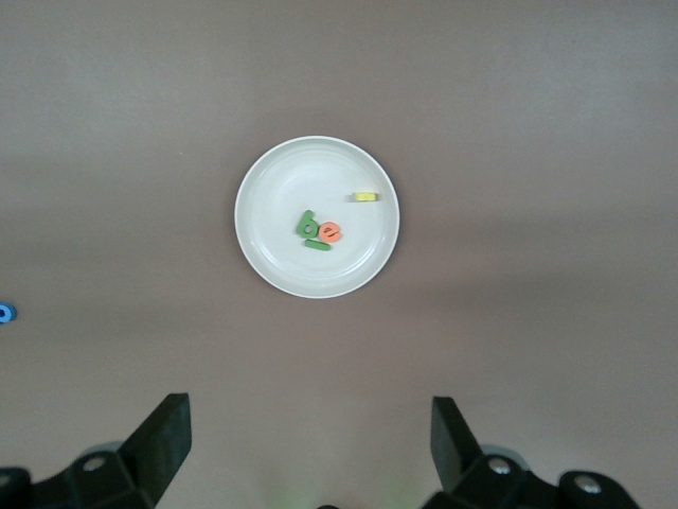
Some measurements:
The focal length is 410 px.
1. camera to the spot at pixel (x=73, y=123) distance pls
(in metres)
About 0.483m
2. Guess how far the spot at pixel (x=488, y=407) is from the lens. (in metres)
About 0.588m
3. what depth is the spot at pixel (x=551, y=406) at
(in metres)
About 0.589m
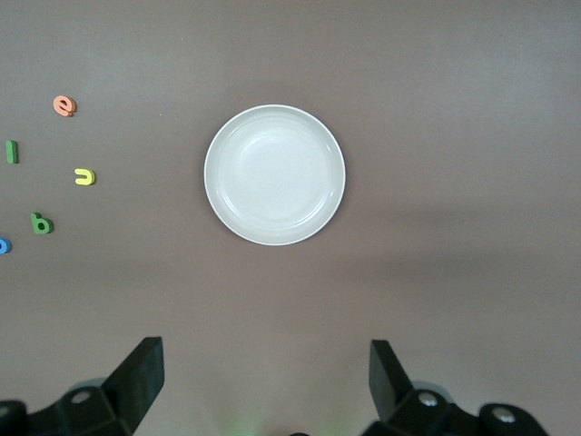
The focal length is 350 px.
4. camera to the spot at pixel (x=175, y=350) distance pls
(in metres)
About 0.585m
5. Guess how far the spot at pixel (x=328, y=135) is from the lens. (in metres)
About 0.480m
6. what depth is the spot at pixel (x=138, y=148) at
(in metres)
About 0.505m
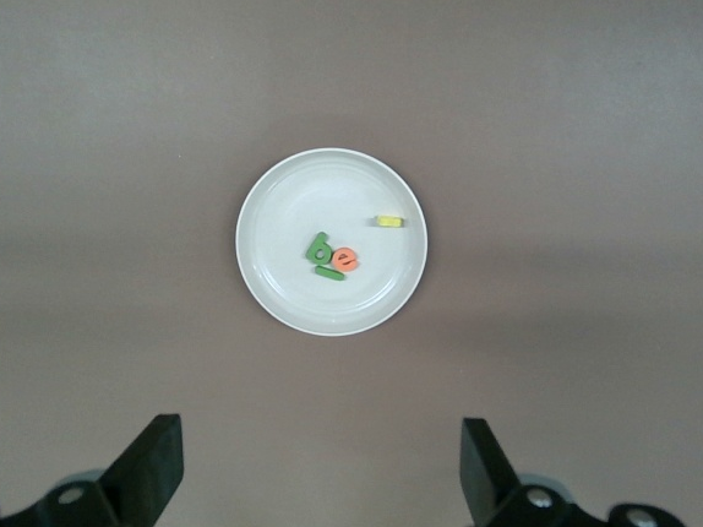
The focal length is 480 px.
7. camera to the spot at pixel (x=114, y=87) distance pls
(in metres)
About 0.478m
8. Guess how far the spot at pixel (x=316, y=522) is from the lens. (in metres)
About 0.594m
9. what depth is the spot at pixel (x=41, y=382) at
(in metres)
About 0.555m
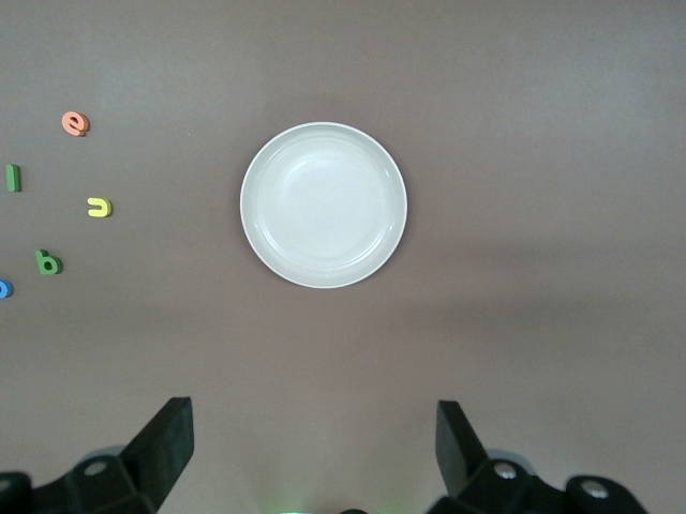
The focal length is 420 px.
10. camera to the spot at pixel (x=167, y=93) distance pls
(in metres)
About 0.481m
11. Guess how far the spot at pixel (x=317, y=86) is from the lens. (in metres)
About 0.480m
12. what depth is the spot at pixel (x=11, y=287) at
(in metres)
About 0.539m
